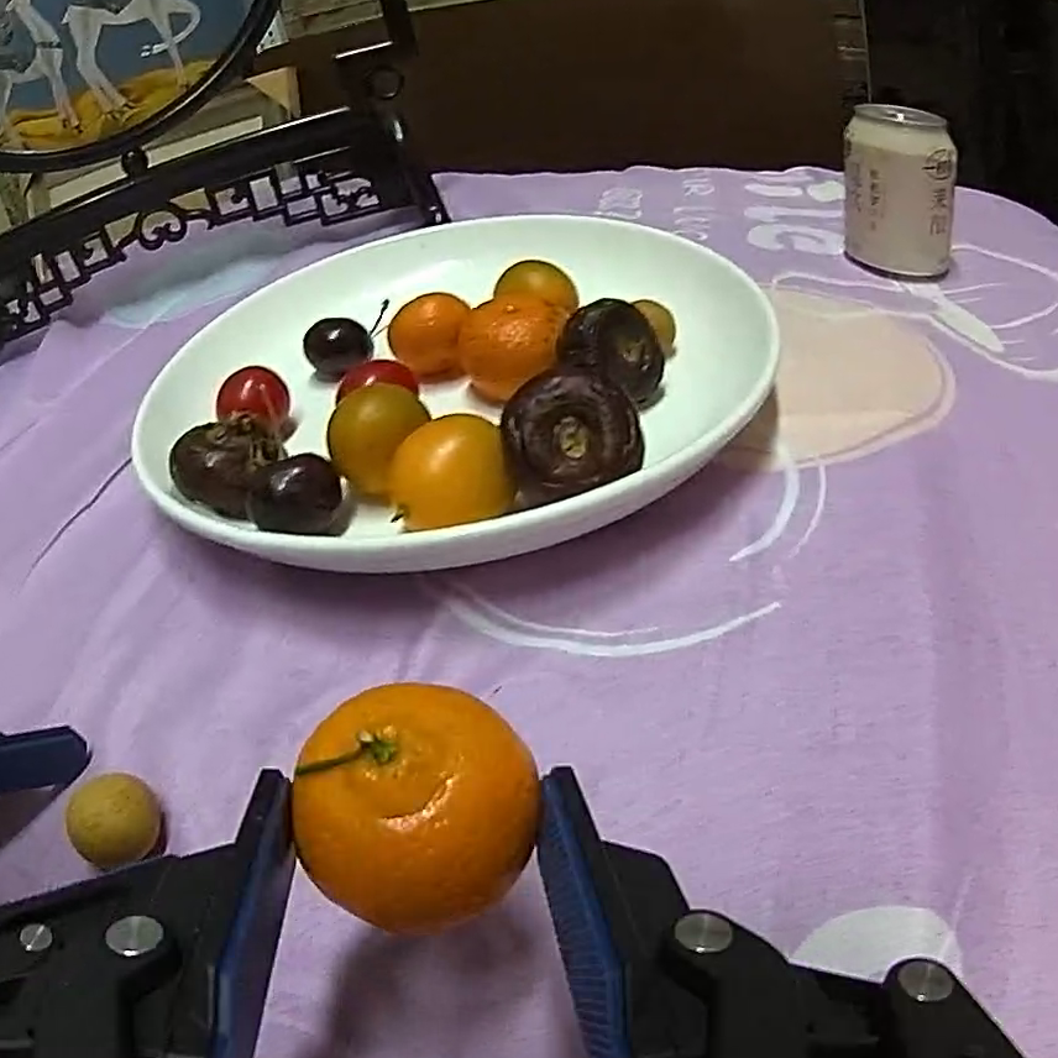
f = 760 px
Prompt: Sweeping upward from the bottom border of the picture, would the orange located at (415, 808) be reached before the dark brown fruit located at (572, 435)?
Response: yes

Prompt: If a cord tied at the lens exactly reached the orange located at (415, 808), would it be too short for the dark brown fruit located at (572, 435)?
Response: yes

